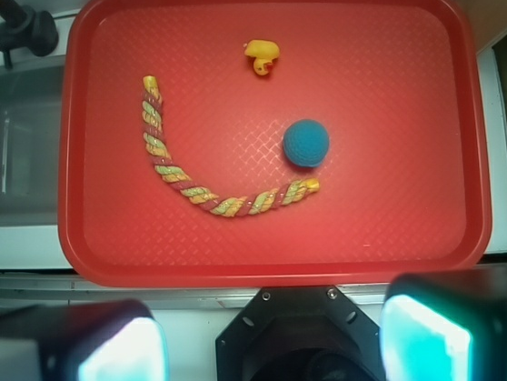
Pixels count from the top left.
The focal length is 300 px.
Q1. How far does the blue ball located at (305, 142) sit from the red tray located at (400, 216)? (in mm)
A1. 116 mm or so.

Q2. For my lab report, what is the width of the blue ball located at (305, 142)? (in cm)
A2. 4.0 cm wide.

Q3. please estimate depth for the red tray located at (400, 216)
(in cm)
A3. About 28.3 cm from the camera.

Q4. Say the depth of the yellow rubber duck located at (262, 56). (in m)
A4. About 0.270 m from the camera.

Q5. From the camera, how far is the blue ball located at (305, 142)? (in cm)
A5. Roughly 25.5 cm.

